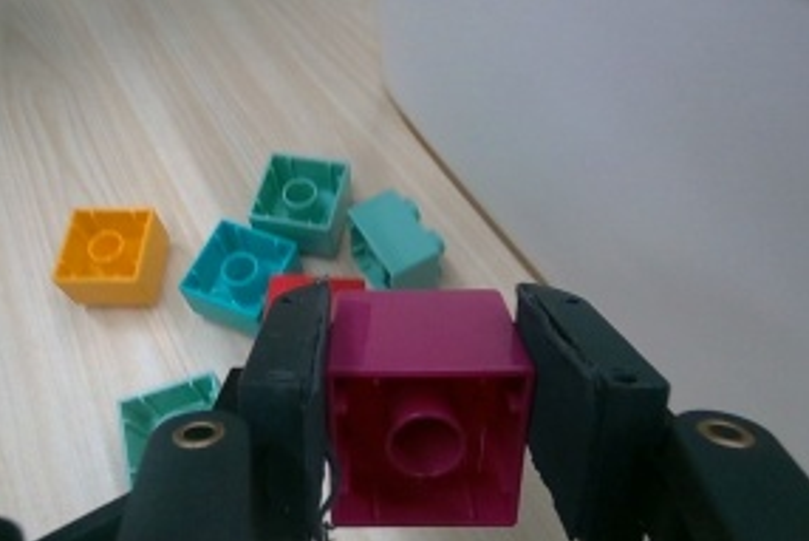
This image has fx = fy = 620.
Suppose a calibration error shifted a marker from the yellow-orange block @ column 108, row 270 to the magenta block @ column 431, row 369. In which direction is the shift, right or left?
Answer:
right
A scanner reads this picture one horizontal line at a time, beginning with the bottom line. Which of the yellow-orange block @ column 108, row 270 or the magenta block @ column 431, row 369 does it reach first?
Answer:
the magenta block
Treating the image as a 2D array with row 0 at the bottom, is the yellow-orange block @ column 108, row 270 in a lower-numbered row than the magenta block @ column 431, row 369?
Answer:
no
